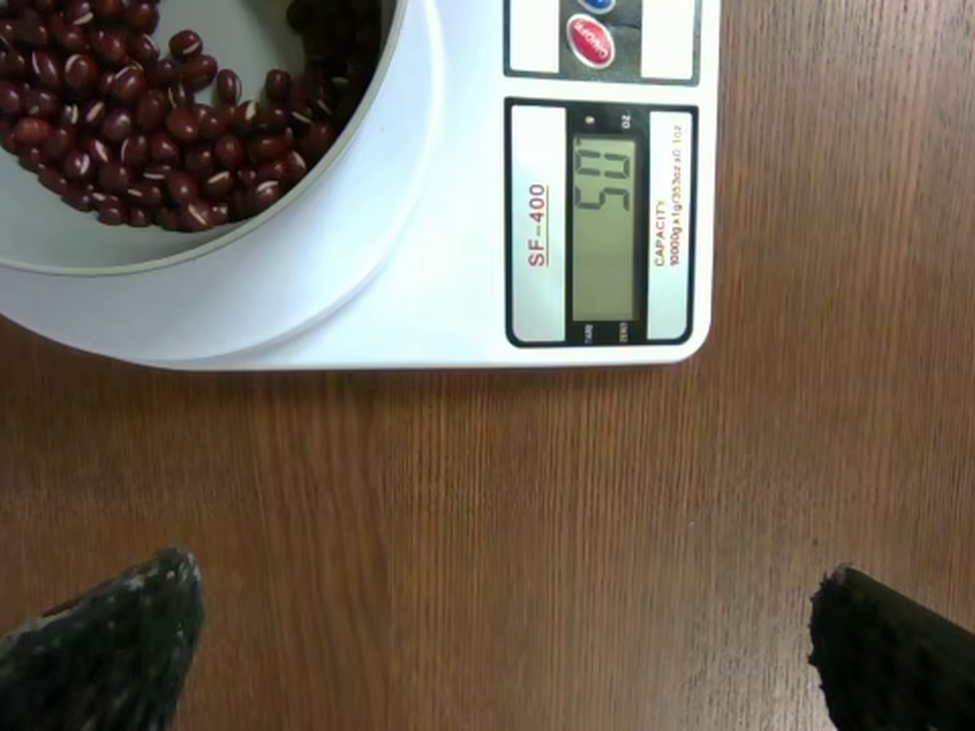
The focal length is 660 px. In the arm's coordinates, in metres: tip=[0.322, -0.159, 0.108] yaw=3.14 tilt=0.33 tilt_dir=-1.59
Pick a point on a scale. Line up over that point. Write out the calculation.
Scale: at (492, 242)
Going straight down, the gripper lands at: (514, 427)
Offset right in the picture ≈ -0.006 m
Offset up in the picture ≈ 0.057 m
Picture right, in the arm's axes = (cos(yaw), sin(yaw)) = (cos(3.14), sin(3.14)) = (-1.000, 0.002)
Picture up, in the arm's axes = (-sin(yaw), cos(yaw)) = (-0.002, -1.000)
Move = offset right × picture right + offset up × picture up = -0.006 × (-1.000, 0.002) + 0.057 × (-0.002, -1.000) = (0.006, -0.057) m
Target = tip + move = (0.322, -0.159) + (0.006, -0.057) = (0.328, -0.216) m
Distance to move = √(0.006² + (-0.057)²) = 0.057 m
Already lined up (within 0.02 m)? 0.057 ≥ 0.02, so no
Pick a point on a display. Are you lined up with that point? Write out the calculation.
Display: at (606, 171)
Going straight down, the gripper lands at: (514, 427)
Offset right in the picture ≈ 0.026 m
Offset up in the picture ≈ 0.078 m
Picture right, in the arm's axes = (cos(yaw), sin(yaw)) = (cos(3.14), sin(3.14)) = (-1.000, 0.002)
Picture up, in the arm's axes = (-sin(yaw), cos(yaw)) = (-0.002, -1.000)
Move = offset right × picture right + offset up × picture up = 0.026 × (-1.000, 0.002) + 0.078 × (-0.002, -1.000) = (-0.026, -0.078) m
Target = tip + move = (0.322, -0.159) + (-0.026, -0.078) = (0.296, -0.237) m
Distance to move = √((-0.026)² + (-0.078)²) = 0.082 m
Lined up (within 0.02 m)? 0.082 ≥ 0.02, so no
